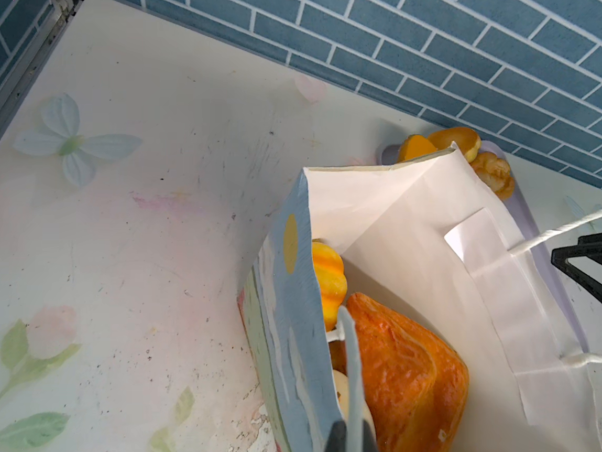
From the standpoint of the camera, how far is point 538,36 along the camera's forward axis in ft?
1.533

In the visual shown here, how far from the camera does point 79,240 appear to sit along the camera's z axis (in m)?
0.403

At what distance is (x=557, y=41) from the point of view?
0.467 meters

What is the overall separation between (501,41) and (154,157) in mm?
502

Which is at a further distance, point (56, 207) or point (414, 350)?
point (56, 207)

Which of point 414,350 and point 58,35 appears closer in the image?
point 414,350

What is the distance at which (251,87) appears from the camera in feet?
1.765

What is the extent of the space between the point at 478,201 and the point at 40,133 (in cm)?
46.6

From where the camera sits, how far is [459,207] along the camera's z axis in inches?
8.49

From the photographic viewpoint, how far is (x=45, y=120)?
44.8cm

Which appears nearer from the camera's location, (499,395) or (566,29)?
(499,395)

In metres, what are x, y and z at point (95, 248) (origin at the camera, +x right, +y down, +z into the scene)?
(-0.210, 0.022, 0.404)

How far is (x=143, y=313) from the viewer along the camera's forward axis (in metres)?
0.389

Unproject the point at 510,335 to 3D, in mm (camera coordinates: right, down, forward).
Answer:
(134, 65, 207)

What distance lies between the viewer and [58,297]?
1.242ft

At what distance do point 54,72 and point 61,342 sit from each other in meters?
0.305

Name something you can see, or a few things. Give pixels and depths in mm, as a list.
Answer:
- croissant (401, 378): 236 mm
- ribbed bun (328, 269): 277 mm

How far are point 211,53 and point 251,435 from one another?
475 mm
